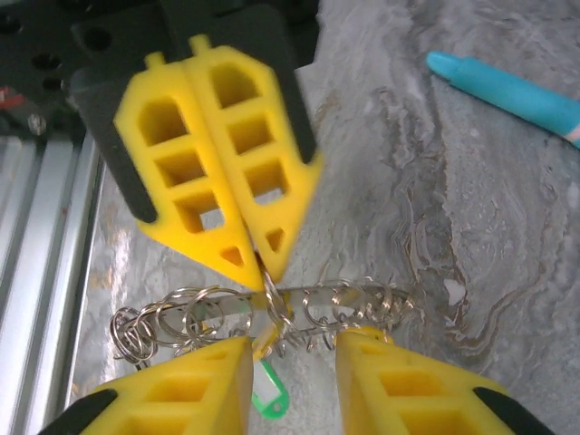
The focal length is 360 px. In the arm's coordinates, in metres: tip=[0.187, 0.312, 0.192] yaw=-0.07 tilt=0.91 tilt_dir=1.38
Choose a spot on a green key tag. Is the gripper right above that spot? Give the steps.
Green key tag: pixel (270, 399)
Going straight down, the gripper lands at: (257, 378)
Error right in the picture: about 0.009 m
Error up in the picture: about -0.013 m
Picture right, in the arm's axes = (cos(yaw), sin(yaw)) = (cos(-0.07), sin(-0.07)) = (0.998, -0.070)
Picture up, in the arm's axes = (-sin(yaw), cos(yaw)) = (0.070, 0.998)
Move = error right * picture right + error up * picture up = 0.009 * (0.998, -0.070) + (-0.013) * (0.070, 0.998) = (0.008, -0.014) m
Target = tip + move = (0.187, 0.312) + (0.008, -0.014) = (0.195, 0.298) m
Length of the move = sqrt(0.008^2 + (-0.014)^2) = 0.016 m
Lined up (within 0.02 m)? 0.016 < 0.02, so yes
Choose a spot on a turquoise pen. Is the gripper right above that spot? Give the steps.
Turquoise pen: pixel (536, 104)
Going straight down, the gripper lands at: (257, 378)
Error right in the picture: about 0.276 m
Error up in the picture: about 0.252 m
Picture right, in the arm's axes = (cos(yaw), sin(yaw)) = (cos(-0.07), sin(-0.07)) = (0.998, -0.070)
Picture up, in the arm's axes = (-sin(yaw), cos(yaw)) = (0.070, 0.998)
Move = error right * picture right + error up * picture up = 0.276 * (0.998, -0.070) + 0.252 * (0.070, 0.998) = (0.293, 0.232) m
Target = tip + move = (0.187, 0.312) + (0.293, 0.232) = (0.480, 0.544) m
Length of the move = sqrt(0.293^2 + 0.232^2) = 0.374 m
Lined up (within 0.02 m)? 0.374 >= 0.02, so no
